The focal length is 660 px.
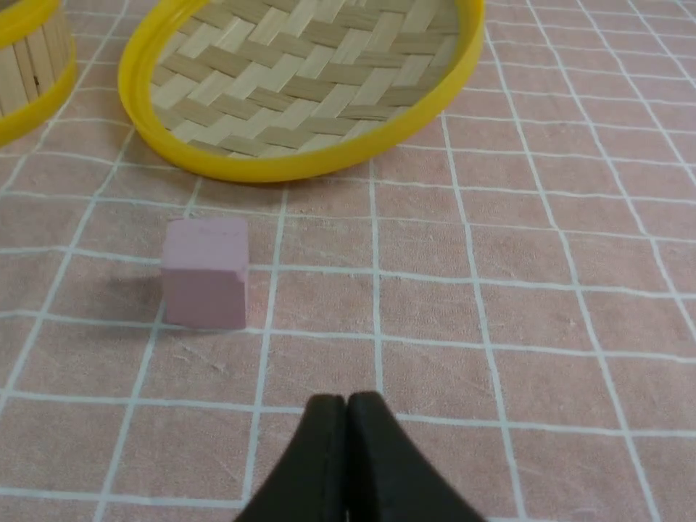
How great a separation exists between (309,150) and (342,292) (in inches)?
3.63

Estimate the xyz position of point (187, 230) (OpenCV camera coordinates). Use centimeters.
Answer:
(-6.8, -1.3, 27.4)

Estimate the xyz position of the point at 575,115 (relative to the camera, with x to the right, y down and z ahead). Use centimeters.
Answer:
(15.0, -9.6, 44.6)

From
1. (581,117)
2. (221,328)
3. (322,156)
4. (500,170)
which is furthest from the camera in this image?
(581,117)

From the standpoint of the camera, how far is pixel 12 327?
0.887ft

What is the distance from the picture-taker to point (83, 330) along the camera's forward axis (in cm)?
27.3

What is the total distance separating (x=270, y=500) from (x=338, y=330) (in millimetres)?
206

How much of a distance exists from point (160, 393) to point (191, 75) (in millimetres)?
246

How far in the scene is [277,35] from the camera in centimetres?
44.3

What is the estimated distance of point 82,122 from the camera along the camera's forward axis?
39.3cm

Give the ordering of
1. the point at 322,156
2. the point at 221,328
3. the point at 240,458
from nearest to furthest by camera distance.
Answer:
the point at 240,458
the point at 221,328
the point at 322,156

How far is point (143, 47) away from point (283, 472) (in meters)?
0.40

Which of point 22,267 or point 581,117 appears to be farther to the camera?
point 581,117

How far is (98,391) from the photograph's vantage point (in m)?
0.25

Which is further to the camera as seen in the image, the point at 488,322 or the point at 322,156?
the point at 322,156

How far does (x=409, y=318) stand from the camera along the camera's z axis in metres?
0.29

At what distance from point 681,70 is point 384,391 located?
0.39m

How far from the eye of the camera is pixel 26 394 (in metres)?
0.25

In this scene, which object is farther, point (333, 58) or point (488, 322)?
point (333, 58)

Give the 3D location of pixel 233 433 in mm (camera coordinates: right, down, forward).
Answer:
(-43, 65, 243)

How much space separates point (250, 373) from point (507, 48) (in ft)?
1.20

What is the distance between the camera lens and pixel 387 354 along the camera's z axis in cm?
27.7

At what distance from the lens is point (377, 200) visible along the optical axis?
1.175 ft
